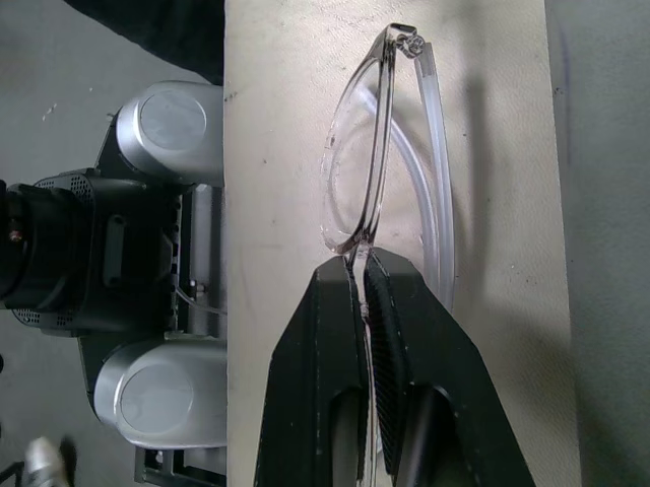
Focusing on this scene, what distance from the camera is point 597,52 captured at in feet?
0.29

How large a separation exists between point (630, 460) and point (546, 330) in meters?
0.03

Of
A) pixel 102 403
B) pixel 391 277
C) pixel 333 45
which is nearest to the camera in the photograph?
pixel 391 277

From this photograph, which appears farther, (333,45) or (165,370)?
(165,370)

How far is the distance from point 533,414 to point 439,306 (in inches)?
1.66

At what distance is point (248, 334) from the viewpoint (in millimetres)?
141

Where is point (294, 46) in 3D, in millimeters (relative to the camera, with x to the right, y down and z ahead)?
(-9, -72, 147)

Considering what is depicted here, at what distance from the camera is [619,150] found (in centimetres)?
8.4

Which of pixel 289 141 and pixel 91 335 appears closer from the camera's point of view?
pixel 289 141

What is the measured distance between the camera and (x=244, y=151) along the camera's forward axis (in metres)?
0.15

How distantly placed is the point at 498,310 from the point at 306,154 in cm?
7.7

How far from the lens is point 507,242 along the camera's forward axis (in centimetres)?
9.7

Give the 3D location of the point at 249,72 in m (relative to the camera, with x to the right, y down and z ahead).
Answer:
(-0.027, -0.066, 0.156)

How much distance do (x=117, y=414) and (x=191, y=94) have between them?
0.26 metres

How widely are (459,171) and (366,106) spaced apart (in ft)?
0.12

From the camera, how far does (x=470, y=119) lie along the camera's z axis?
0.11m

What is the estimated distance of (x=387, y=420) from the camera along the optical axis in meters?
0.07

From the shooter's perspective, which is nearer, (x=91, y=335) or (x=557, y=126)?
(x=557, y=126)

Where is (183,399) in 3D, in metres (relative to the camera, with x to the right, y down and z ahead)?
(-0.108, 0.125, 0.321)

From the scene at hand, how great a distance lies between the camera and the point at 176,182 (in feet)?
1.23

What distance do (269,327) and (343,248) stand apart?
4.1 centimetres

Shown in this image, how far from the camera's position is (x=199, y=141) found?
1.127ft

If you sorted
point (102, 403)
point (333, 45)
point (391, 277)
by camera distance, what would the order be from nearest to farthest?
point (391, 277) < point (333, 45) < point (102, 403)
